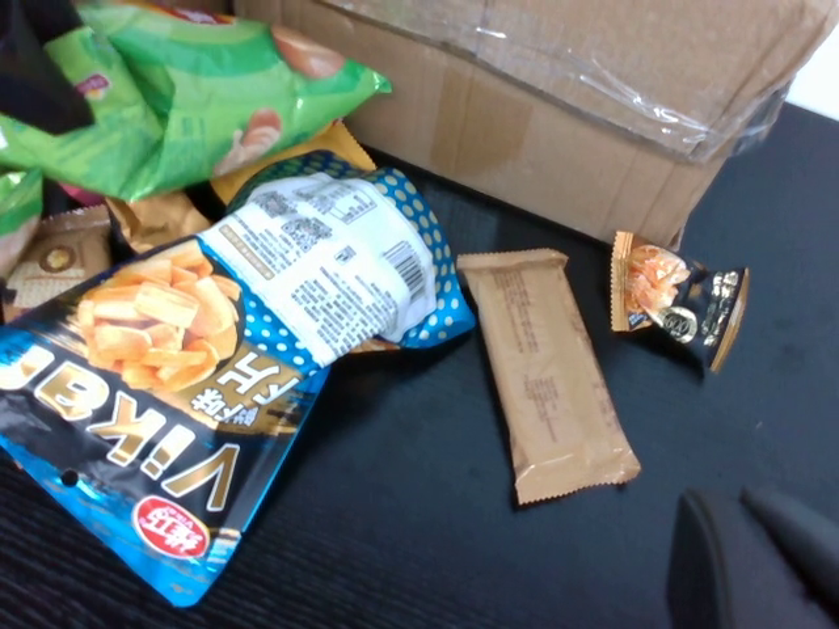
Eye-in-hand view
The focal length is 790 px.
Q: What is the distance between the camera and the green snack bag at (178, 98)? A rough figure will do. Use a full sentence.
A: The camera sees the green snack bag at (178, 98) at a depth of 15 in.
